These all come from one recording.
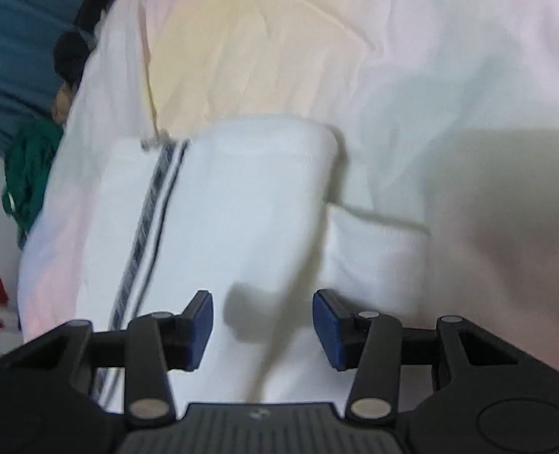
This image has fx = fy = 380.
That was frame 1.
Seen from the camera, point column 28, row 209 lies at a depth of 45 inches.
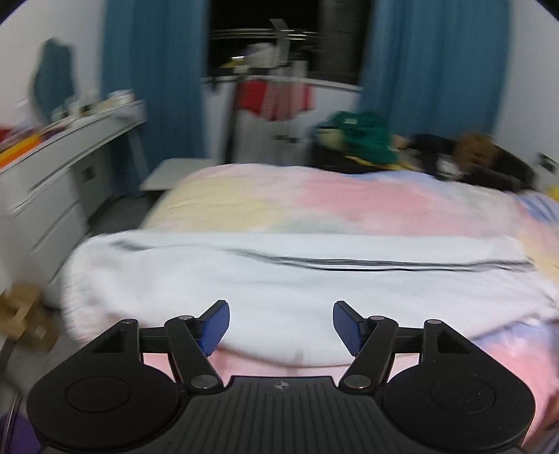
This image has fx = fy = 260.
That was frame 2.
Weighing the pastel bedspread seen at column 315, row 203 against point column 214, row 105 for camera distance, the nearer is the pastel bedspread seen at column 315, row 203.
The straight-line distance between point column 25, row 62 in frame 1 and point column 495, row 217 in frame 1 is 71 inches.
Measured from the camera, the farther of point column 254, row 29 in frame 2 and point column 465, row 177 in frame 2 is point column 254, row 29 in frame 2.
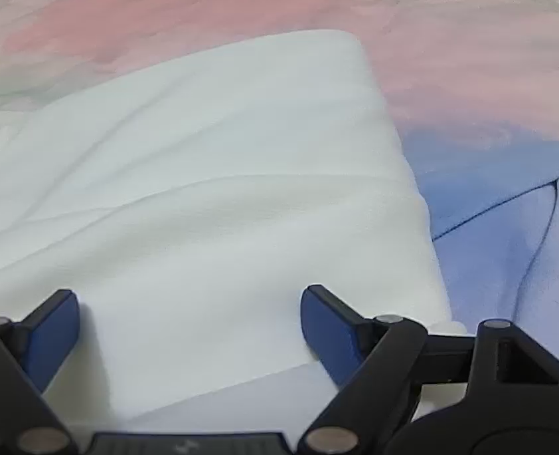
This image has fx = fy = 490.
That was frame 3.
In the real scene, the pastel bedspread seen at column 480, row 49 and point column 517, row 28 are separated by 3 inches, point to point.
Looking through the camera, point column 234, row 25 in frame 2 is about 60 inches away.
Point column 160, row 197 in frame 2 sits 47 inches from the camera.
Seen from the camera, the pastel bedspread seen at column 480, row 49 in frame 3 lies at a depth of 16 inches.
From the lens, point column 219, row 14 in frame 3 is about 18 inches away.
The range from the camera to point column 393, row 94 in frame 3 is 14 inches.
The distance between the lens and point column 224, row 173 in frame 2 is 26 inches.
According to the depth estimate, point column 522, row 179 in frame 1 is 5 inches from the camera.
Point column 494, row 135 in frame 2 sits 62 inches from the camera.
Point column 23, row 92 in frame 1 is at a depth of 52 inches.
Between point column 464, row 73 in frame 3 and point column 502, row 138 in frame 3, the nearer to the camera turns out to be point column 502, row 138 in frame 3.
